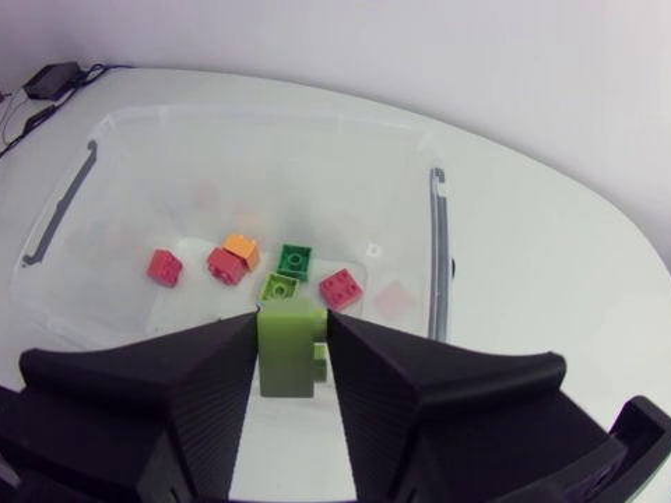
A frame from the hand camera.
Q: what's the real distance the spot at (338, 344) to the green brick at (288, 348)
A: 0.7 inches.
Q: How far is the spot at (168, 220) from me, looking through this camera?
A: 12.6 inches.
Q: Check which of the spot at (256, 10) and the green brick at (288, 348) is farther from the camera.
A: The spot at (256, 10).
